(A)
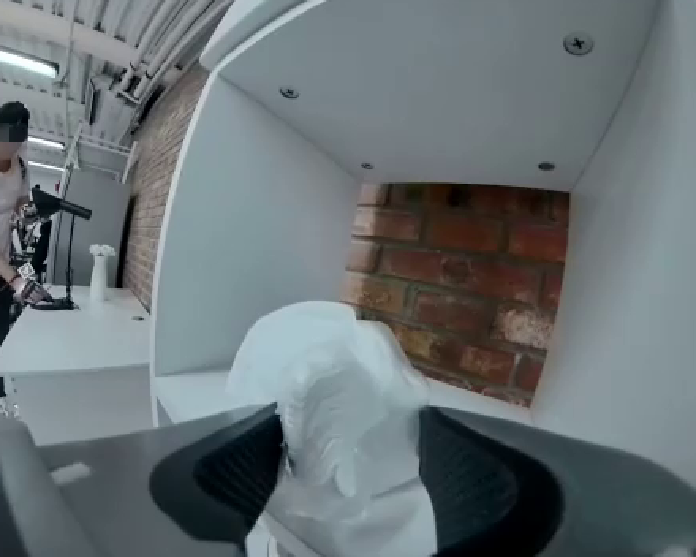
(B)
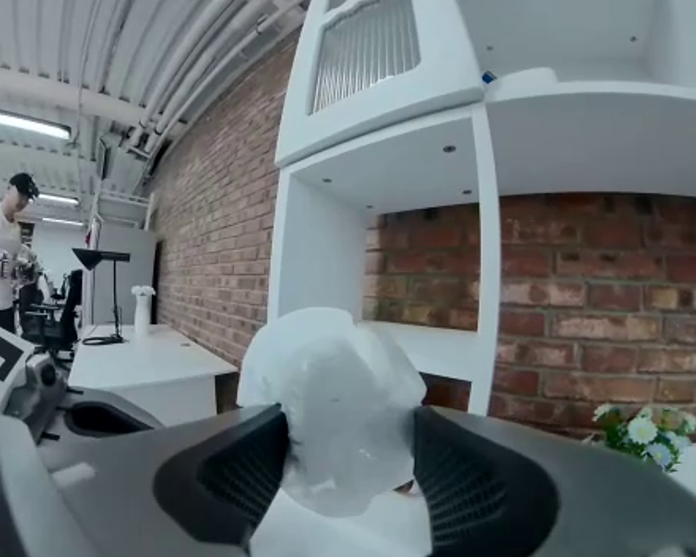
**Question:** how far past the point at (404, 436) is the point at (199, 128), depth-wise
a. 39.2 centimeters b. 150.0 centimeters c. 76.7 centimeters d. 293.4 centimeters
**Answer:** b

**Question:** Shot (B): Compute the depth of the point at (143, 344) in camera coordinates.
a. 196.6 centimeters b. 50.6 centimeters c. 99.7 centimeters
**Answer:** c

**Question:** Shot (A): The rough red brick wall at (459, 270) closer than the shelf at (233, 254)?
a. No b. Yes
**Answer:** a

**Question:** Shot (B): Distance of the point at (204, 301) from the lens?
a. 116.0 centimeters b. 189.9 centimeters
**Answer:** a

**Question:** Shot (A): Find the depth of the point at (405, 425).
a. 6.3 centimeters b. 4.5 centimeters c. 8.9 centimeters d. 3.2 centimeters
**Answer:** c

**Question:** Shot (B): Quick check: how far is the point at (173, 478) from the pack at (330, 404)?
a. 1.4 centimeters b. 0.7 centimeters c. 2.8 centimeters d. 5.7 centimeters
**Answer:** d

